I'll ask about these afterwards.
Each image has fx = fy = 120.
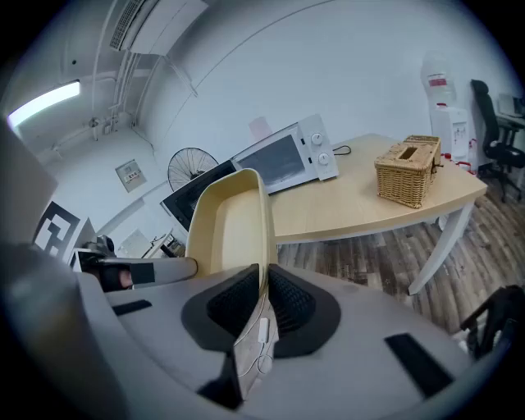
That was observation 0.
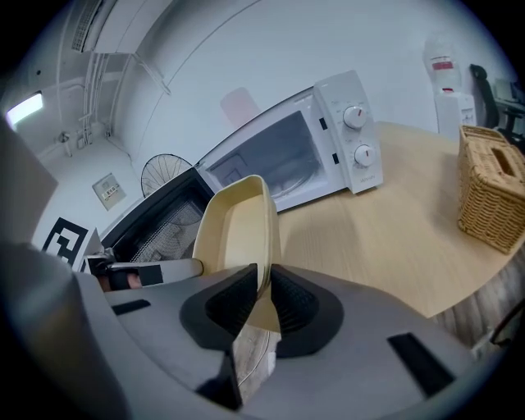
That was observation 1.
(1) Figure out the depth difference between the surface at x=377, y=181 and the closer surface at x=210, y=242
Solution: Roughly 48 mm.
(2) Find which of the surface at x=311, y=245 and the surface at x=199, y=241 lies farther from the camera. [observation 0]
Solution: The surface at x=311, y=245.
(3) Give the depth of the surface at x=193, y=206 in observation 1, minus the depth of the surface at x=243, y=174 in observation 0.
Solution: 128 mm.
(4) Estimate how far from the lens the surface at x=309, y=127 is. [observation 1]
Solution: Roughly 229 mm.
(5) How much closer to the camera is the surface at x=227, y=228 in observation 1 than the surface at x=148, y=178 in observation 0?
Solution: 1847 mm.
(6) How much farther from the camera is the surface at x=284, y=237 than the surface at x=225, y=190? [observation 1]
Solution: Roughly 109 mm.
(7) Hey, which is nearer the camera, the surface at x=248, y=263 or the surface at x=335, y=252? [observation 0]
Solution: The surface at x=248, y=263.
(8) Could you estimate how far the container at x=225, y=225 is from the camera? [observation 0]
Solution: Roughly 187 mm.
